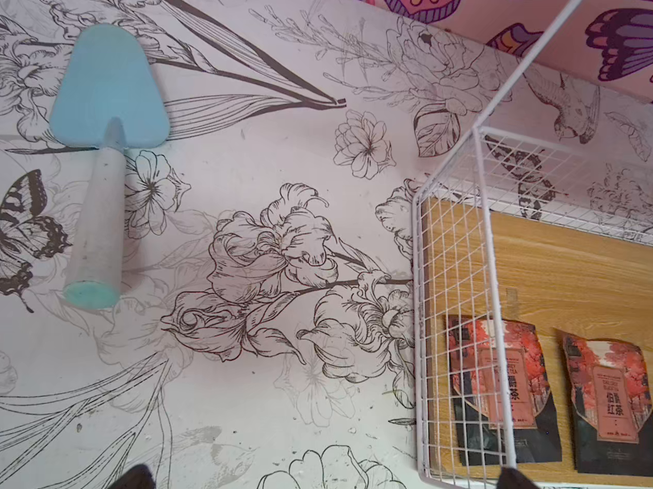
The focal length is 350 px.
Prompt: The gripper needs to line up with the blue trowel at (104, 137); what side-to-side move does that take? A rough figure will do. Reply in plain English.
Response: To be in line with the blue trowel at (104, 137), the fingertips should slide 149 millimeters to the left.

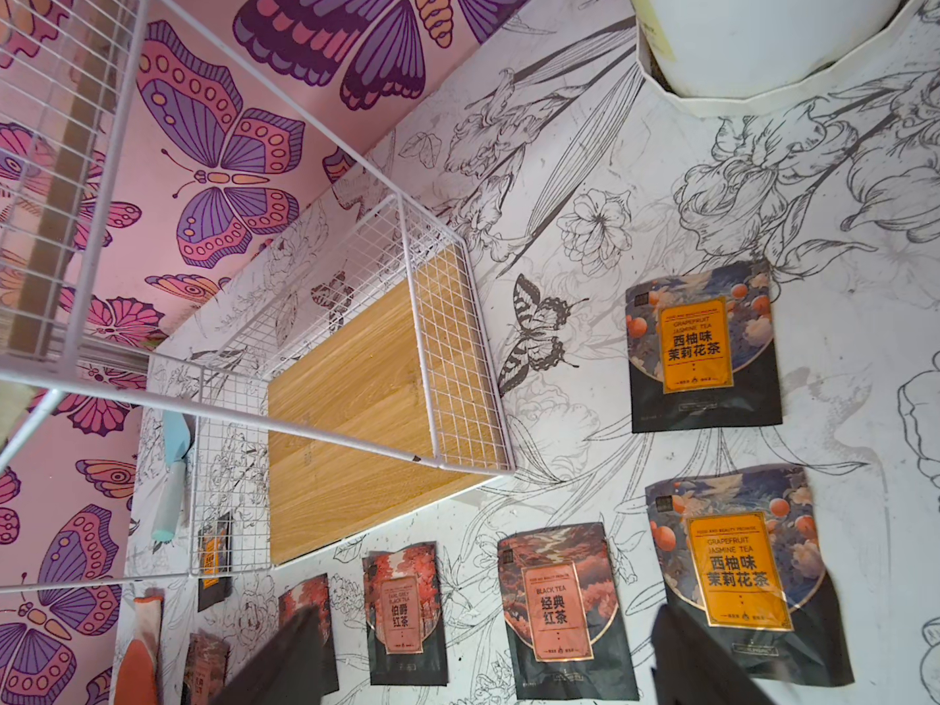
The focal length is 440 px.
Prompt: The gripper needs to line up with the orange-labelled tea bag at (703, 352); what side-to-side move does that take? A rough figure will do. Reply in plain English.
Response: To be in line with the orange-labelled tea bag, the fingertips should slide 122 millimeters to the right.

